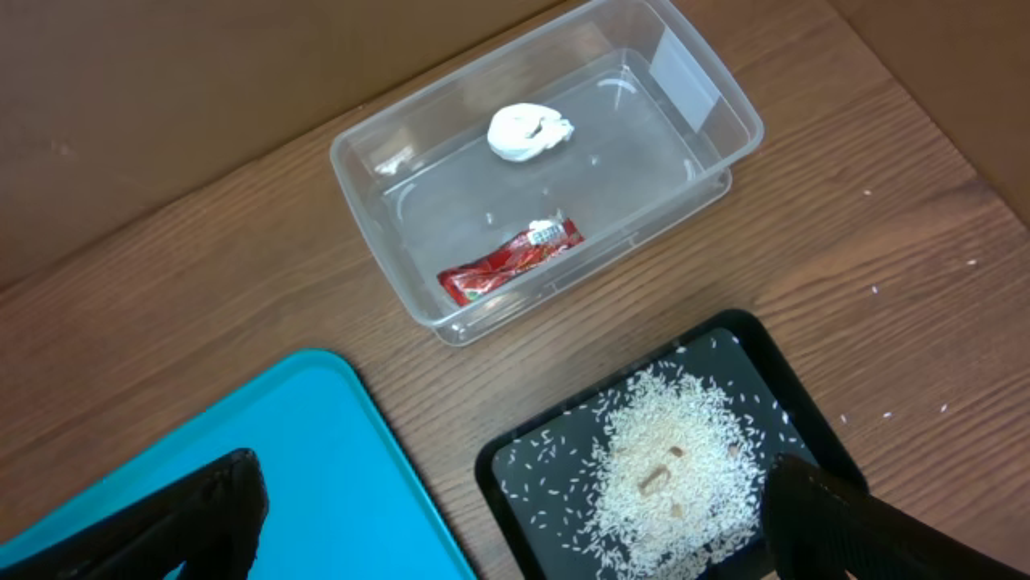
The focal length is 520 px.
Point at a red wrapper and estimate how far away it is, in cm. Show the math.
Position in the image: (552, 234)
Edges: (448, 291), (571, 224)
Apparent span = √((571 − 448)² + (291 − 224)²) = 140 px
Physical span ≈ 13.1 cm
Distance from the camera = focal length × physical span ÷ apparent span = 520 × 13.1 ÷ 140 = 48.7 cm
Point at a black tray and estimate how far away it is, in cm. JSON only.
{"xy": [728, 352], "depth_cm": 47.0}
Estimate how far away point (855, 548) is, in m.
0.070
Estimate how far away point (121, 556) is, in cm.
6.2
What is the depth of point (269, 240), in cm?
53.1
